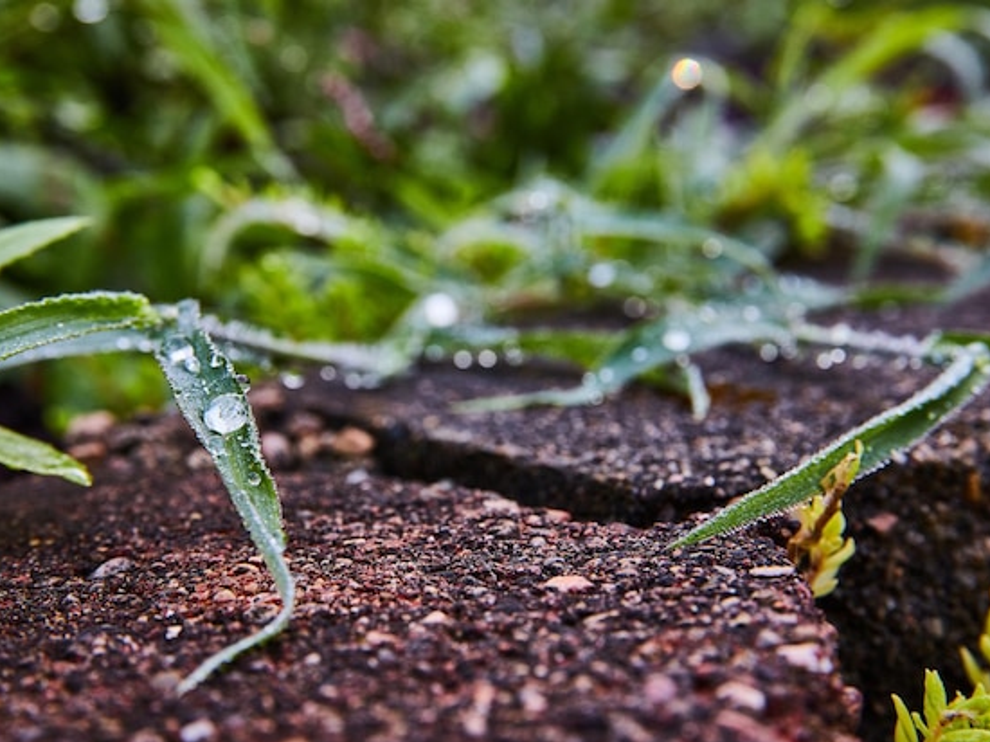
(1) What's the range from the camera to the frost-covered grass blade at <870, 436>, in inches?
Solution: ~8 in.
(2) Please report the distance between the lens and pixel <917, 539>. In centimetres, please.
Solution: ~24 cm.
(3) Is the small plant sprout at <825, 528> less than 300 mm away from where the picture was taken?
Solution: Yep.
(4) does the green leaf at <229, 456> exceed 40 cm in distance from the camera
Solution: Nope.
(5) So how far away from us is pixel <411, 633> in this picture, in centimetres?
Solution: ~18 cm.
